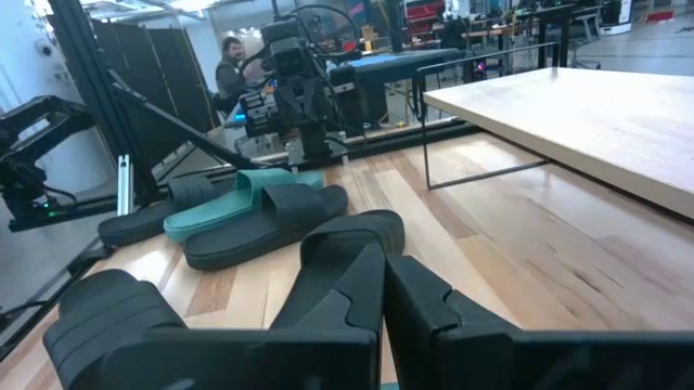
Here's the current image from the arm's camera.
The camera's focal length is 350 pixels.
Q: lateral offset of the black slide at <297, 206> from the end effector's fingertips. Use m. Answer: left 0.079
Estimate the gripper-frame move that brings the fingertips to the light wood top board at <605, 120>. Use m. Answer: right 0.182, up 0.016 and forward 0.169
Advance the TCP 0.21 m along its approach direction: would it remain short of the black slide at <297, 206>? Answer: yep
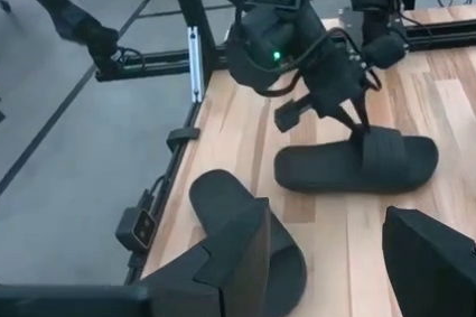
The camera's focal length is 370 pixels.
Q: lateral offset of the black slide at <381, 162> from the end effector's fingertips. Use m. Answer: right 0.111
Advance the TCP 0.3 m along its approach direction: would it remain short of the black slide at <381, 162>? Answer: yep
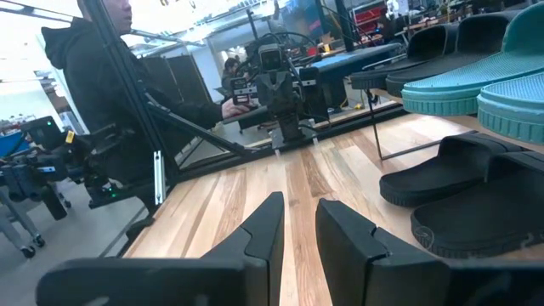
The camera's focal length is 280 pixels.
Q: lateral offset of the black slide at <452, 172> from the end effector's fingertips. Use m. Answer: right 0.235
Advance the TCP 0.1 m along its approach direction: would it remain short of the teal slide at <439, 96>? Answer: yep
